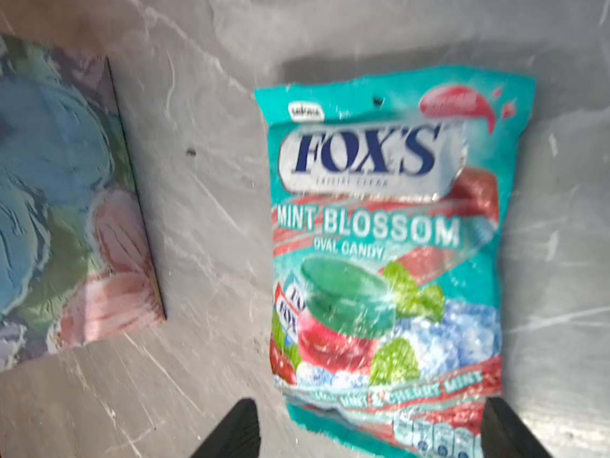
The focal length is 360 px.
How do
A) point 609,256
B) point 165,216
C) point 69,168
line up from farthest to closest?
point 165,216 > point 69,168 > point 609,256

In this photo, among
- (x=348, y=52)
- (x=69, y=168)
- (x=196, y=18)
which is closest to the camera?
(x=348, y=52)

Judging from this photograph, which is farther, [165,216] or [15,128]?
[165,216]

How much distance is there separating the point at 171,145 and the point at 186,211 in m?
0.046

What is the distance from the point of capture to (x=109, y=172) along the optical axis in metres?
0.293

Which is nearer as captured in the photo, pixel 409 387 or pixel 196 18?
pixel 409 387

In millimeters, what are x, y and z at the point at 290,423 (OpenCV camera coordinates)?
(-7, 115, 240)

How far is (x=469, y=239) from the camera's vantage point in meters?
0.123

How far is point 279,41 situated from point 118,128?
0.175m

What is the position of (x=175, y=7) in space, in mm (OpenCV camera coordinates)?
(-85, -142, 260)

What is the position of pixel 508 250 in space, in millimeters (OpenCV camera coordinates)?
(86, 9, 139)

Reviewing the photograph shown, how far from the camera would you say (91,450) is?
44.4cm

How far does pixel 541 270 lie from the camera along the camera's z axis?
5.18 inches

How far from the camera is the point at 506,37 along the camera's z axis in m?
0.129

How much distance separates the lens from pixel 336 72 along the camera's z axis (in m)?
0.183

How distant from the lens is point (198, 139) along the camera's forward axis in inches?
10.31

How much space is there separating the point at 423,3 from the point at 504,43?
0.135ft

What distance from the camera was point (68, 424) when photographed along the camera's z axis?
0.477m

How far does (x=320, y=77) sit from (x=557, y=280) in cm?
14.6

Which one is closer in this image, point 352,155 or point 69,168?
point 352,155

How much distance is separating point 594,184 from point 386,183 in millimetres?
78

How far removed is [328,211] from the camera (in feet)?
0.520
